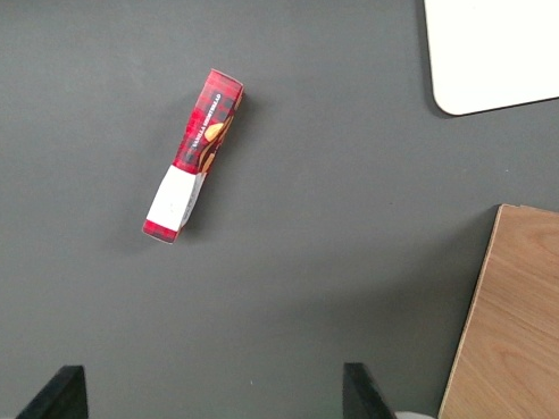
The left/right gap between the gripper fingers and the slim cardboard red cookie box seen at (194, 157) measures 5 cm left.
For the arm to point straight at the slim cardboard red cookie box, its up/down shift in the gripper's own frame is 7 cm up.
The picture puts the slim cardboard red cookie box at a depth of 54 cm.
